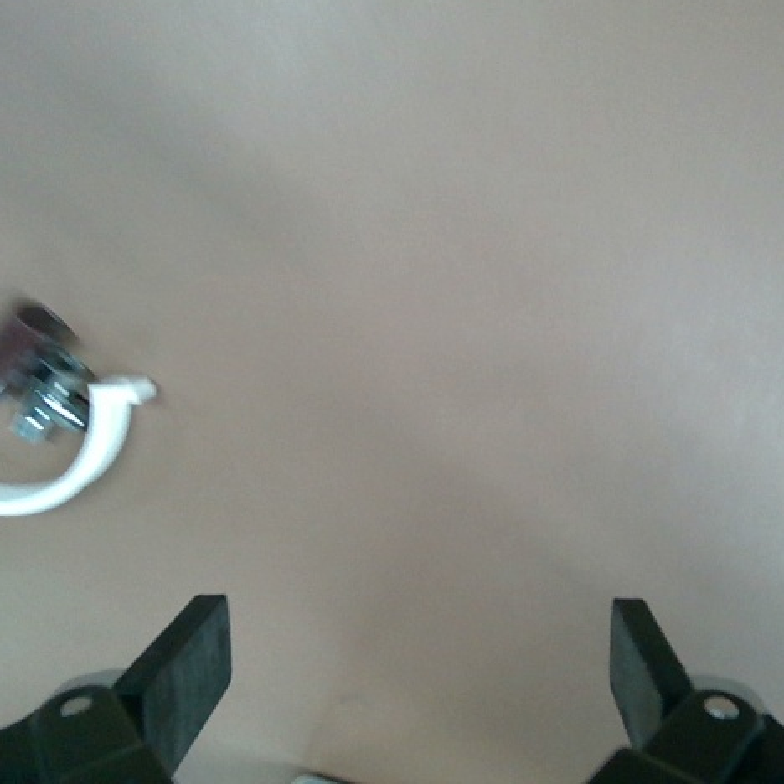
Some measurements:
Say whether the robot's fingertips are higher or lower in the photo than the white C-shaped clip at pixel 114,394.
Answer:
In the photo, the robot's fingertips appear lower than the white C-shaped clip at pixel 114,394.
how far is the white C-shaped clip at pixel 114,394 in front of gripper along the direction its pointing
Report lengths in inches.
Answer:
That'd be 9.1 in.
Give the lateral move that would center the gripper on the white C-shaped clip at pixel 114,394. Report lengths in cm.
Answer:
Maybe 20.0 cm left.
